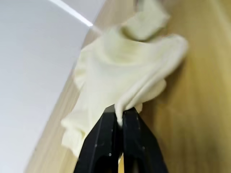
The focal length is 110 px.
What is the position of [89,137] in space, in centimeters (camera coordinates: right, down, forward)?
(-1.6, 2.5, 6.2)

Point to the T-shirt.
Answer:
[119,79]

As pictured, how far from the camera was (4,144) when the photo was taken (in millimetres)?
473

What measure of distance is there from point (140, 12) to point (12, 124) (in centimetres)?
67.7

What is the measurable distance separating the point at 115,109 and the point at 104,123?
13 millimetres

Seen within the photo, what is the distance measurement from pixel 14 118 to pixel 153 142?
684 mm

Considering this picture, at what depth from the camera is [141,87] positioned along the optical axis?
8.0 centimetres

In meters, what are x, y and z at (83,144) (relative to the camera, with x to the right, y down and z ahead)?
(-0.019, 0.029, 0.061)

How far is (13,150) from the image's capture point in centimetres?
49.0

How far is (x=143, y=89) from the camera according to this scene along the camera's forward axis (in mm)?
80

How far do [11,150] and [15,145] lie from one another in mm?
25

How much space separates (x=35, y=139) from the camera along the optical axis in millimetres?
547

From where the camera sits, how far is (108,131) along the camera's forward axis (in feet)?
0.202

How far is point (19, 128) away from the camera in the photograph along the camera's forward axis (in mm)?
519

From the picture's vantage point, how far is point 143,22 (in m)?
0.166
